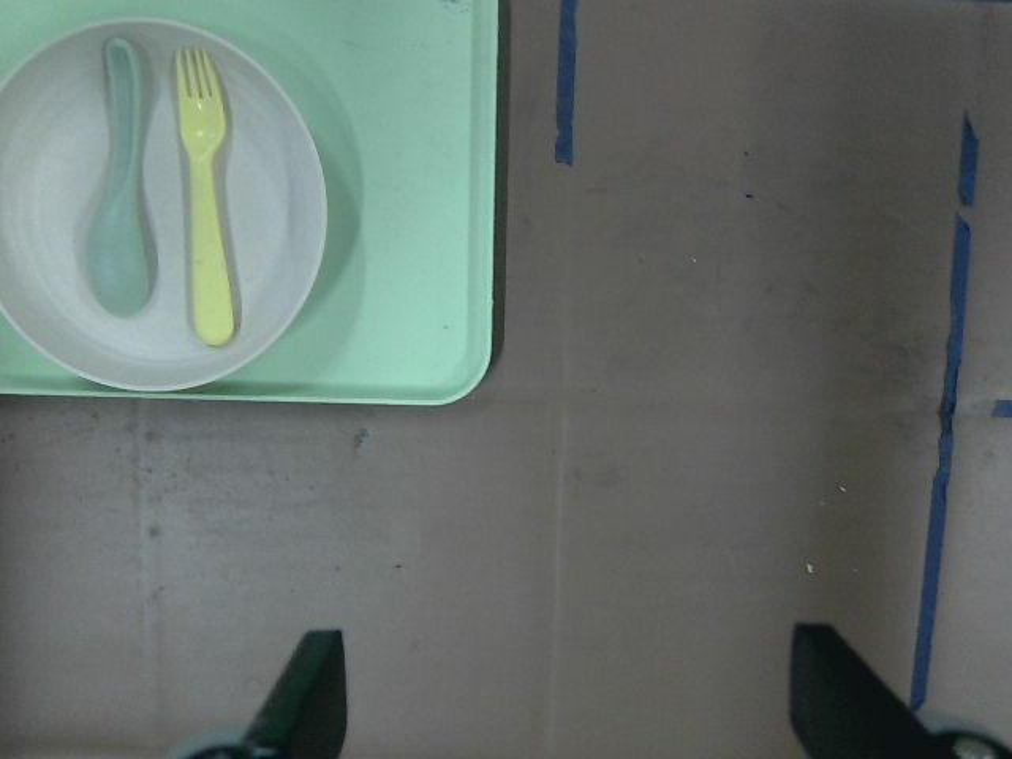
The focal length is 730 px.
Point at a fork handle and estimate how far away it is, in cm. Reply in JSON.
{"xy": [209, 264], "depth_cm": 41.9}
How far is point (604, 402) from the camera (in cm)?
43.9
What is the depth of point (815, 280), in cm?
43.3
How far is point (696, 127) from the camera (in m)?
0.423
